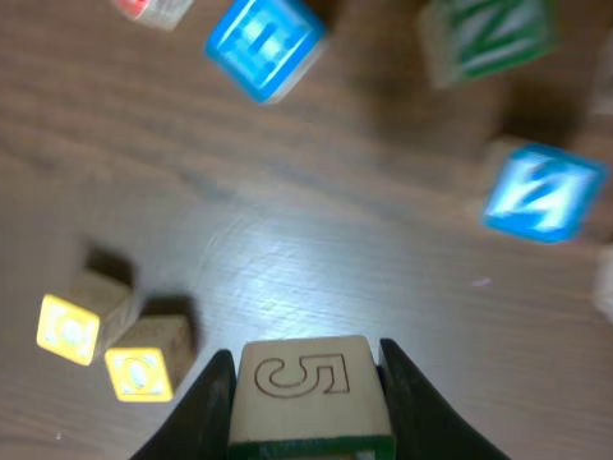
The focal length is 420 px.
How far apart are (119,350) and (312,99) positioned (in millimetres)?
145

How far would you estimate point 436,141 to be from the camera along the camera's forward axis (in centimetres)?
17.4

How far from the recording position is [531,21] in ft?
0.42

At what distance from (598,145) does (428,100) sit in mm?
69

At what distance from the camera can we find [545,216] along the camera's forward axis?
0.484 feet

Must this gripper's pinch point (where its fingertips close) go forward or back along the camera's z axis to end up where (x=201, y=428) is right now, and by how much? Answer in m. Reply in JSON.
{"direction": "back", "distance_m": 0.032}

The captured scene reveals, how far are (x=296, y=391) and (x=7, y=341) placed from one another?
9.47 inches

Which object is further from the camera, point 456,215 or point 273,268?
point 273,268

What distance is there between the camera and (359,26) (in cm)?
16.4

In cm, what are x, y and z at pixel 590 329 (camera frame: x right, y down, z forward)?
(12.9, 4.5, 18.9)

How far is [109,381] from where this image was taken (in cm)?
24.0

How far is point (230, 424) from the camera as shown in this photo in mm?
76

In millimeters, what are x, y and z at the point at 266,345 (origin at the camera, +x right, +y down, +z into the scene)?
(-9, 27, 97)

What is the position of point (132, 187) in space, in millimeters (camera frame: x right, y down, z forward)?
(-85, -21, 199)

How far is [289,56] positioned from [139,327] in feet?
0.50

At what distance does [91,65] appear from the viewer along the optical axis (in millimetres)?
183

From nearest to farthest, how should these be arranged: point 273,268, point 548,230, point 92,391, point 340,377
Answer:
point 340,377
point 548,230
point 273,268
point 92,391

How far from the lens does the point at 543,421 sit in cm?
20.7

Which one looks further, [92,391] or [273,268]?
[92,391]

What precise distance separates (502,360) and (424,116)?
0.12 metres

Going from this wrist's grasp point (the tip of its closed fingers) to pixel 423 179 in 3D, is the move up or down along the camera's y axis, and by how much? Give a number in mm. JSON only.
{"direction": "up", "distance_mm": 56}

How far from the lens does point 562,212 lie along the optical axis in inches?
5.75

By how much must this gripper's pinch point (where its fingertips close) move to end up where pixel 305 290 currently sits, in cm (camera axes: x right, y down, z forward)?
(0.2, -0.5, 10.8)

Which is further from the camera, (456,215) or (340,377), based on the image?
(456,215)

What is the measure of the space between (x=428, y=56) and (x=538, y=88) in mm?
44

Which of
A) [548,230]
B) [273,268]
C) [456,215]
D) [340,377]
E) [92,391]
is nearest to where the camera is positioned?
[340,377]

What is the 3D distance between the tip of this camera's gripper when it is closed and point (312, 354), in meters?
0.007
